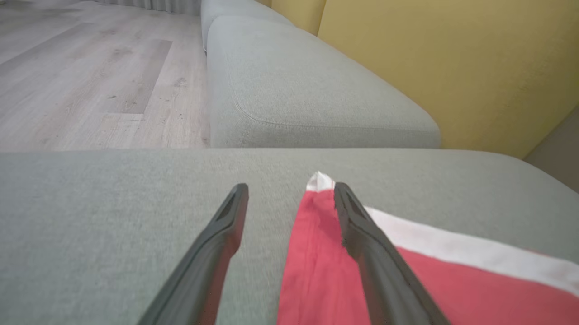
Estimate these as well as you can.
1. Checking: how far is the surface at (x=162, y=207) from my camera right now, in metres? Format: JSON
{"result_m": 0.164}
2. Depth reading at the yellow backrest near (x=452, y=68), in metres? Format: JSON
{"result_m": 0.588}
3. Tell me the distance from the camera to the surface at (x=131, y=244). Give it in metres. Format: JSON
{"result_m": 0.136}
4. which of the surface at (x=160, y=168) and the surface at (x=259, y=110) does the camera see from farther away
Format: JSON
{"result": "surface at (x=259, y=110)"}
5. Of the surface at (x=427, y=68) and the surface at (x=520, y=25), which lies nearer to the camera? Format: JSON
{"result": "surface at (x=520, y=25)"}
